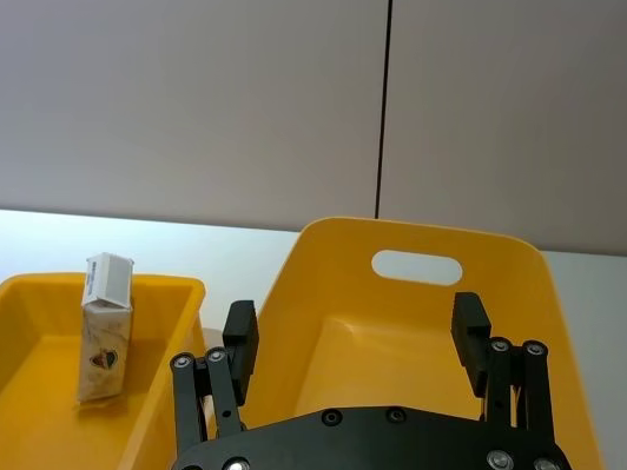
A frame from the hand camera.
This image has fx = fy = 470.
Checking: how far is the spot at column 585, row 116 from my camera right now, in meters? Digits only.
0.447

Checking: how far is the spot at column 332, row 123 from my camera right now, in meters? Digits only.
0.508

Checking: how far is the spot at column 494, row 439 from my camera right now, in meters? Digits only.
0.110

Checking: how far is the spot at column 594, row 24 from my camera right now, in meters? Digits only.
0.394

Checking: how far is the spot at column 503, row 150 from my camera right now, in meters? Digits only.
0.490

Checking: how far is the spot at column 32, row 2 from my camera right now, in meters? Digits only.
0.478

